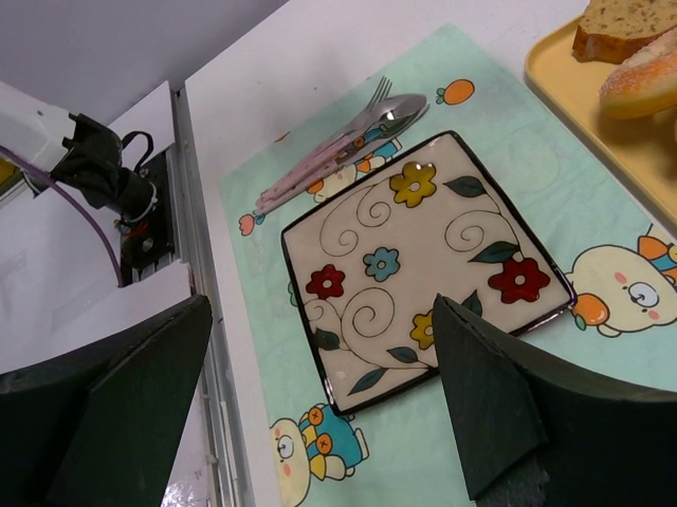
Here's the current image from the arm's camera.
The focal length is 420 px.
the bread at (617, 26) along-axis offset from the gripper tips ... 30 cm
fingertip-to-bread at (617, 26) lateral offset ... right by 25 cm
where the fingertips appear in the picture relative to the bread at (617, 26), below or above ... below
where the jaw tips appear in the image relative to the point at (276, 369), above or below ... above
